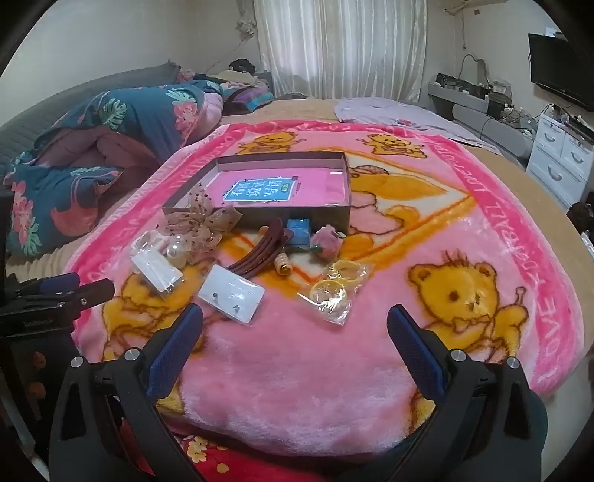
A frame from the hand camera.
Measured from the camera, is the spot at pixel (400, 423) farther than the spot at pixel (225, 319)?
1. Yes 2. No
2

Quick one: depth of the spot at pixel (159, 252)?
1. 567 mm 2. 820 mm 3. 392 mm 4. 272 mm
4

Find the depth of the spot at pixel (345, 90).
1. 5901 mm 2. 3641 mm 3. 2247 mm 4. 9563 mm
3

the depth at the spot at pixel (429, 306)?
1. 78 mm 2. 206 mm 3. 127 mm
2

